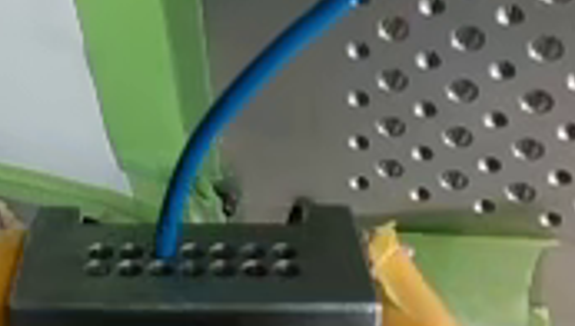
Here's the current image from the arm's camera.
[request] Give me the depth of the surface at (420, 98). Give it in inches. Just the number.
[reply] 12.2
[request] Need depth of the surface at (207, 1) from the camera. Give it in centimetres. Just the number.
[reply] 30.4
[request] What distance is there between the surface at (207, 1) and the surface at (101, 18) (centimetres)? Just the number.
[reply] 4.0
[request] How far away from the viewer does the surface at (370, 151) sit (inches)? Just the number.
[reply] 13.2
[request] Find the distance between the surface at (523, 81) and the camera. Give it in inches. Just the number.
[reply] 11.6
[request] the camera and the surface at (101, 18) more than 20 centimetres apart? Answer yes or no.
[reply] Yes
